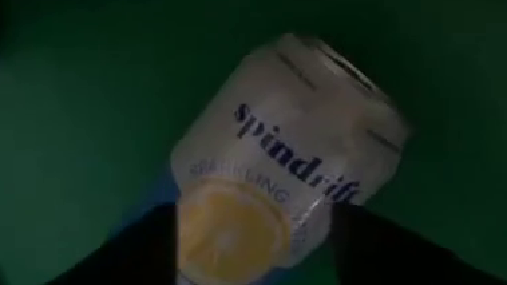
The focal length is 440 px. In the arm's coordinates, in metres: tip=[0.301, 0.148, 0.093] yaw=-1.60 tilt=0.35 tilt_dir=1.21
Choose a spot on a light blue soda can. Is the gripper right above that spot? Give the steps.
Light blue soda can: at (294, 145)
Spot straight below the gripper: (274, 188)
Offset right in the picture ≈ 0.006 m
Offset up in the picture ≈ 0.014 m
Picture right, in the arm's axes = (cos(yaw), sin(yaw)) = (cos(-1.60), sin(-1.60)) = (-0.029, -1.000)
Picture up, in the arm's axes = (-sin(yaw), cos(yaw)) = (1.000, -0.029)
Move = offset right * picture right + offset up * picture up = 0.006 * (-0.029, -1.000) + 0.014 * (1.000, -0.029) = (0.014, -0.006) m
Goal = tip + move = (0.301, 0.148) + (0.014, -0.006) = (0.315, 0.142) m
Distance to move = sqrt(0.014^2 + (-0.006)^2) = 0.015 m
Lined up (within 0.02 m)? 0.015 < 0.02, so yes
